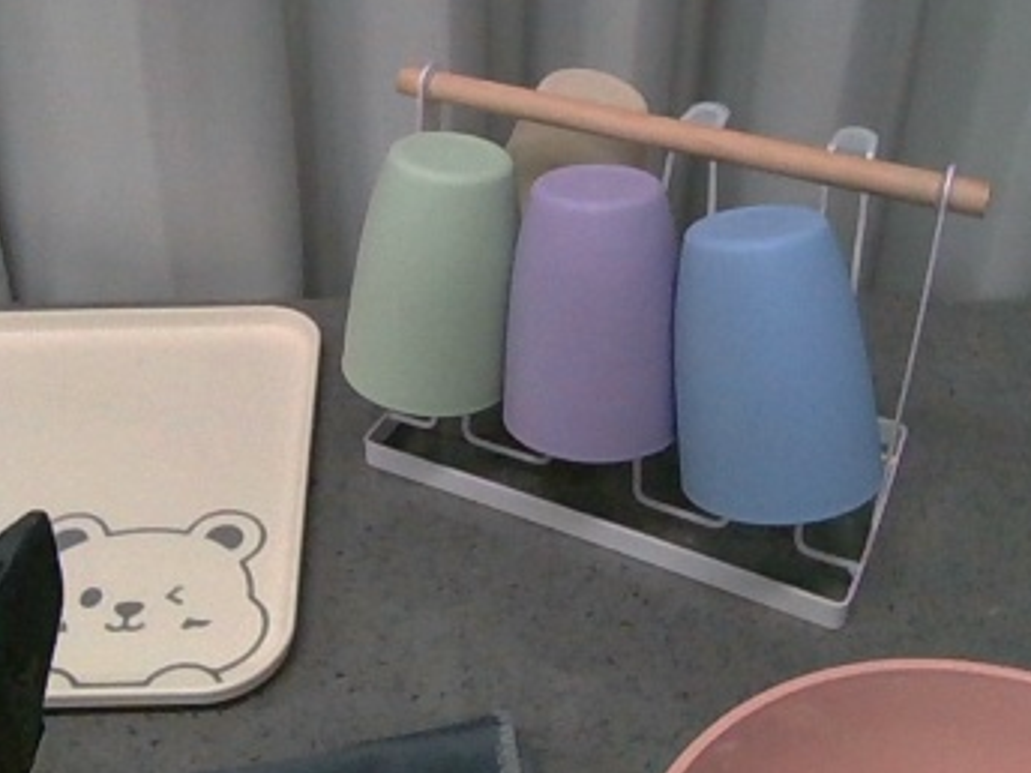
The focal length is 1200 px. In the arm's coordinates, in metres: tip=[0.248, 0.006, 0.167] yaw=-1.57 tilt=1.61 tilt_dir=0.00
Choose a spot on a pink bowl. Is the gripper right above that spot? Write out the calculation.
Pink bowl: pixel (897, 762)
Where the gripper would land: below the image
Error right in the image ≈ 0.122 m
Error up in the image ≈ 0.164 m
Image right, in the arm's axes = (cos(yaw), sin(yaw)) = (cos(-1.57), sin(-1.57)) = (0.001, -1.000)
Image up, in the arm's axes = (-sin(yaw), cos(yaw)) = (1.000, 0.001)
Move = error right × image right + error up × image up = 0.122 × (0.001, -1.000) + 0.164 × (1.000, 0.001) = (0.164, -0.122) m
Target = tip + move = (0.248, 0.006) + (0.164, -0.122) = (0.412, -0.116) m
Distance to move = √(0.164² + (-0.122)²) = 0.204 m
Lined up (within 0.02 m)? 0.204 ≥ 0.02, so no
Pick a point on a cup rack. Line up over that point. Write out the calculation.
Cup rack: pixel (804, 573)
Where the gripper would land: below the image
Error right in the image ≈ 0.139 m
Error up in the image ≈ 0.305 m
Image right, in the arm's axes = (cos(yaw), sin(yaw)) = (cos(-1.57), sin(-1.57)) = (0.001, -1.000)
Image up, in the arm's axes = (-sin(yaw), cos(yaw)) = (1.000, 0.001)
Move = error right × image right + error up × image up = 0.139 × (0.001, -1.000) + 0.305 × (1.000, 0.001) = (0.305, -0.139) m
Target = tip + move = (0.248, 0.006) + (0.305, -0.139) = (0.553, -0.133) m
Distance to move = √(0.305² + (-0.139)²) = 0.335 m
Lined up already (within 0.02 m)? 0.335 ≥ 0.02, so no
